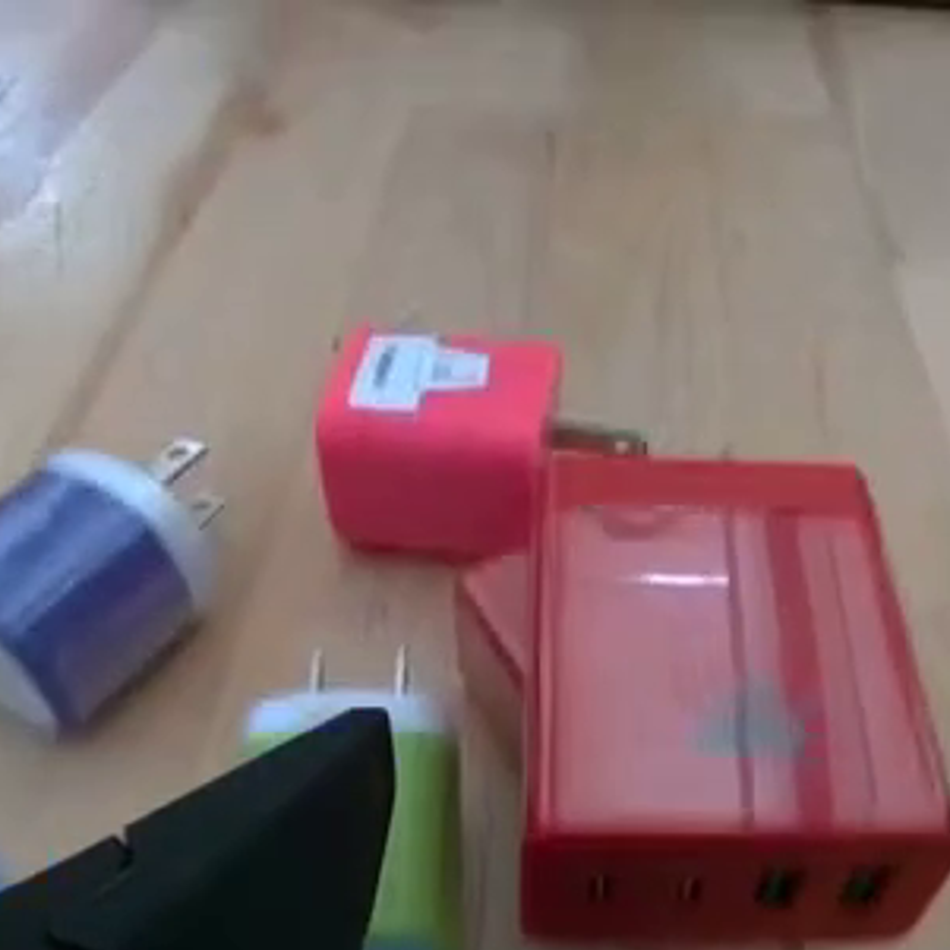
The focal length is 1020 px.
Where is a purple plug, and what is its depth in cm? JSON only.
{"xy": [61, 585], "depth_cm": 15.1}
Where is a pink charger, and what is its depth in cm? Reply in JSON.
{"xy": [433, 443], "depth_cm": 17.4}
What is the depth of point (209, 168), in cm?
28.9
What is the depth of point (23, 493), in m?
0.16
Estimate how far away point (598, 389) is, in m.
0.23
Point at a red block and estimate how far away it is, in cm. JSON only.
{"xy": [733, 695], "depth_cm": 11.4}
